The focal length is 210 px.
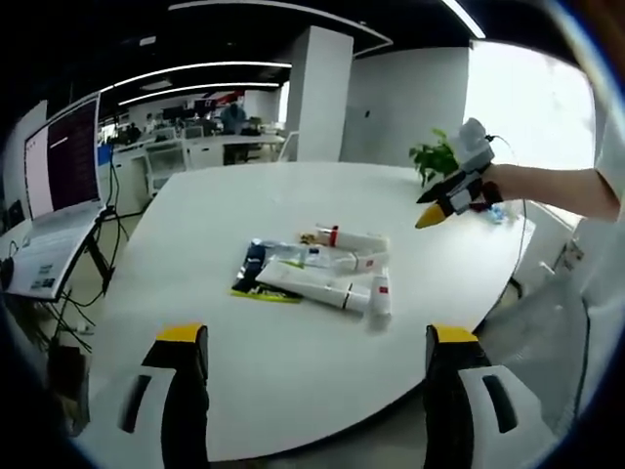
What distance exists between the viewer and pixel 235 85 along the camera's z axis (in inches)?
166.06

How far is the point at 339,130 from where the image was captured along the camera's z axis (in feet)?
9.44

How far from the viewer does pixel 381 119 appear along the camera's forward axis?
285.6cm

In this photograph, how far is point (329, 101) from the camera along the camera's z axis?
2.54m

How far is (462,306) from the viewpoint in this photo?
1.048 feet

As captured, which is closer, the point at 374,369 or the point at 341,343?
the point at 374,369

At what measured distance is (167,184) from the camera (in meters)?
0.77

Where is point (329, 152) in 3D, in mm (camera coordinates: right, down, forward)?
(202, -1254, 3016)

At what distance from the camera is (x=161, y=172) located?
1477mm

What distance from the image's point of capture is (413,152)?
0.98m

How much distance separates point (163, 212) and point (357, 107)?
366.7 centimetres

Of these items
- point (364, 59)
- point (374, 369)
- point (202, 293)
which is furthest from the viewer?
point (364, 59)

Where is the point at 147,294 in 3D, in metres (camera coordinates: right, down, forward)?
(-0.303, 0.108, 0.269)

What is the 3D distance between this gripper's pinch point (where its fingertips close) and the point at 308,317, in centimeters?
18.5

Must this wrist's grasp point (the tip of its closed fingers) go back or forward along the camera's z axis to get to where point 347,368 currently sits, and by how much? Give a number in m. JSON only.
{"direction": "forward", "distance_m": 0.100}

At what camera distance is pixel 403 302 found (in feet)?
1.09

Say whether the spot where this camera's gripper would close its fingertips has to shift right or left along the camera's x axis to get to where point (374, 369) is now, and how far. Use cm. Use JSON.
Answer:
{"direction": "right", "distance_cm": 7.9}

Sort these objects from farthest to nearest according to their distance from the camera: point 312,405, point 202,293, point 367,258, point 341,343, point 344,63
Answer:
1. point 344,63
2. point 367,258
3. point 202,293
4. point 341,343
5. point 312,405

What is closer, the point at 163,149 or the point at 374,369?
the point at 374,369

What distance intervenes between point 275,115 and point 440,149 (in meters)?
5.55

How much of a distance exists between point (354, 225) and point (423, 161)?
72.8 centimetres

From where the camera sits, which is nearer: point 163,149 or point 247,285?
point 247,285

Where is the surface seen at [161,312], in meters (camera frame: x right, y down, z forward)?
(-0.251, 0.126, 0.248)

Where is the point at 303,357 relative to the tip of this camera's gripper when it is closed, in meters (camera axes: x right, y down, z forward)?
(-0.015, 0.109, 0.111)

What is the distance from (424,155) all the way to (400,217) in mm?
568

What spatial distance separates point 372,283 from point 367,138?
3442 millimetres

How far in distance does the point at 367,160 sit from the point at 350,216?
10.164ft
